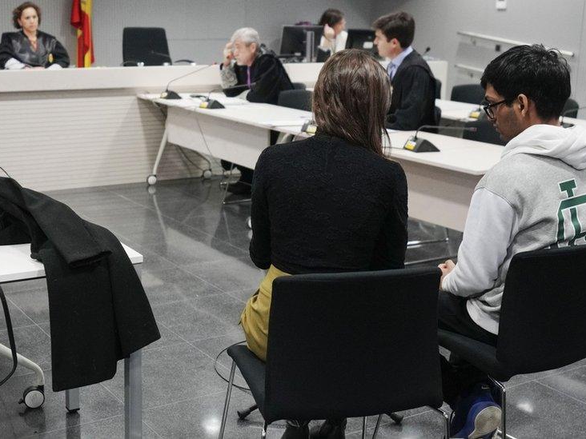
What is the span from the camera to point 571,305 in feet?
6.87

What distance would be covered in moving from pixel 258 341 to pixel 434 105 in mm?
3288

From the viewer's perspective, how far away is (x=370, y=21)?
449 inches

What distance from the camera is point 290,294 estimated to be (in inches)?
66.4

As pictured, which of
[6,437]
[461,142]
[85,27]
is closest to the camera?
[6,437]

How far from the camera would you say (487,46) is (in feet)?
31.2

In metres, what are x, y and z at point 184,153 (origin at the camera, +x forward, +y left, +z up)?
(6.70, 0.88, 0.54)

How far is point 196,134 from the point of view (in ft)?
20.0

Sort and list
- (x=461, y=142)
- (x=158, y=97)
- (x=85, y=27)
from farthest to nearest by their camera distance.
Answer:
(x=85, y=27) → (x=158, y=97) → (x=461, y=142)

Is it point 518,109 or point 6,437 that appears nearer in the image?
point 518,109

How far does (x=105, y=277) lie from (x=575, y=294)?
3.84 ft

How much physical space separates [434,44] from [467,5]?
27.4 inches

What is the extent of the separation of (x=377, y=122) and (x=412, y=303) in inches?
18.2

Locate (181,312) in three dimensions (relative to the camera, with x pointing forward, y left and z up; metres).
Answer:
(3.74, 0.50, -0.42)

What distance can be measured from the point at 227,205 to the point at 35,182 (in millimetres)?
1503

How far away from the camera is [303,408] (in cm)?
177

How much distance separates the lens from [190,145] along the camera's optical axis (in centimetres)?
619

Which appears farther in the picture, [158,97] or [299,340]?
[158,97]

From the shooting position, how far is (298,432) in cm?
205

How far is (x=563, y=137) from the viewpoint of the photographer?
6.63 ft

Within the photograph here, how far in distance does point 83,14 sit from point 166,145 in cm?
328

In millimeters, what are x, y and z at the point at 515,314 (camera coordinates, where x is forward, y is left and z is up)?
(2038, -545, -233)

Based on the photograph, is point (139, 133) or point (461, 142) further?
point (139, 133)
